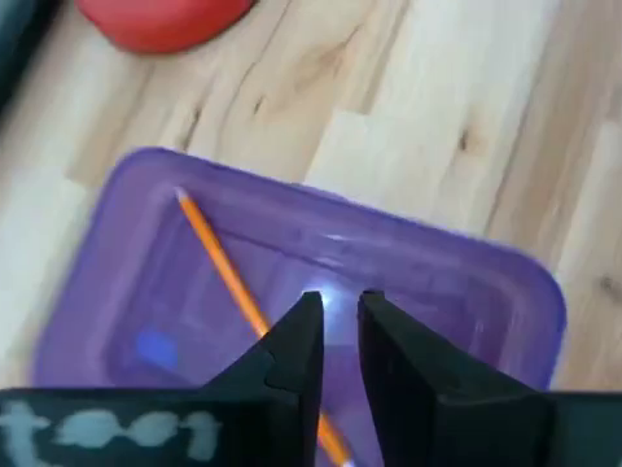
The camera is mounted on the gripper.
Is 90 mm more than the distance from the fingertips to the orange pencil at (332, 443)?
A. No
B. Yes
Answer: A
distance left right from fingers to the purple case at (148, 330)?
A. right 96 mm
B. left 96 mm
Answer: B
What is the remaining forward travel for the fingers to reach the purple case?
A. 208 mm
B. 102 mm
Answer: B
